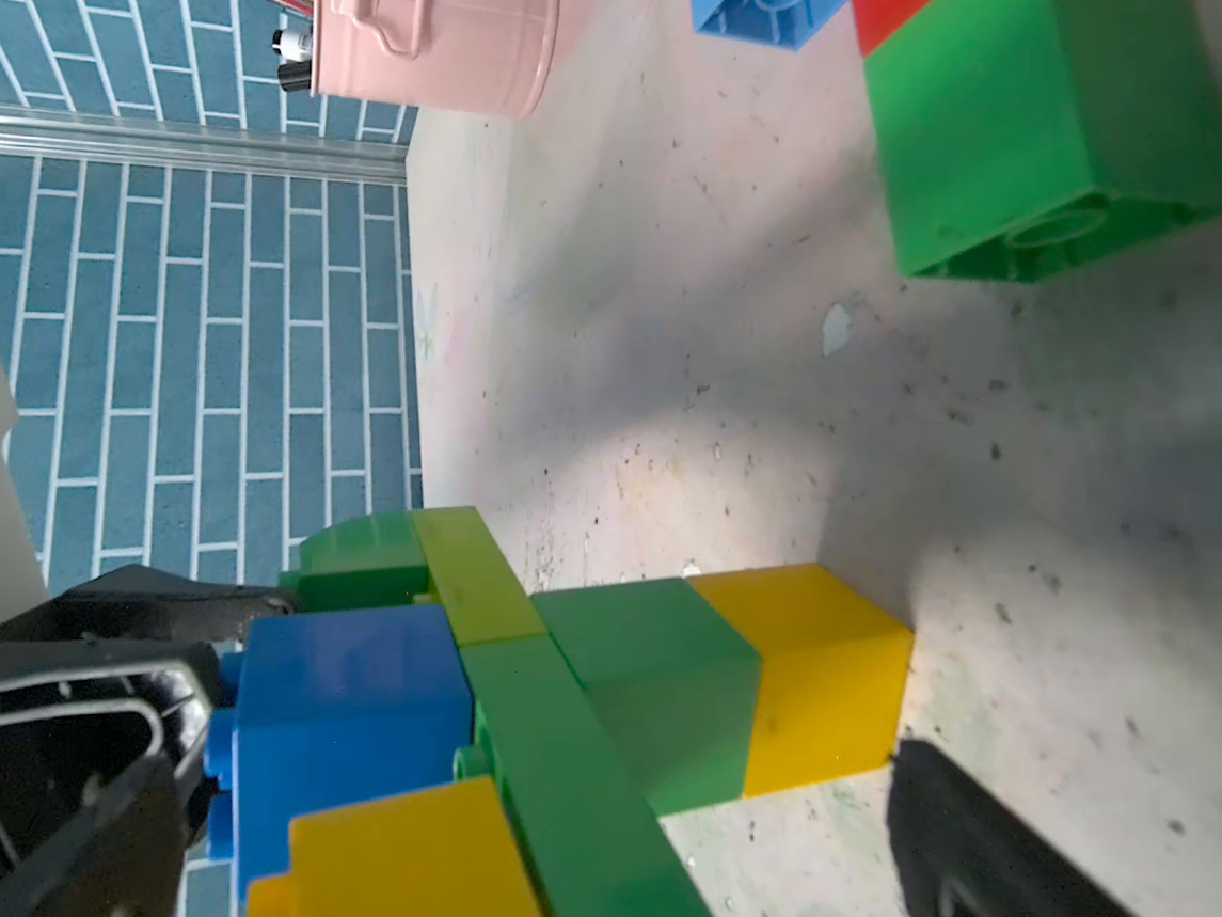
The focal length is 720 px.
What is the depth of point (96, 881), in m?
0.076
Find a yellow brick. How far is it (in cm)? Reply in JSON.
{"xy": [837, 648], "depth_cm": 14.7}
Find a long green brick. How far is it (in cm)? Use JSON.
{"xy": [623, 906], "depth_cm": 8.7}
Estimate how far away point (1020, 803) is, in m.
0.133
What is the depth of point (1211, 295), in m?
0.107
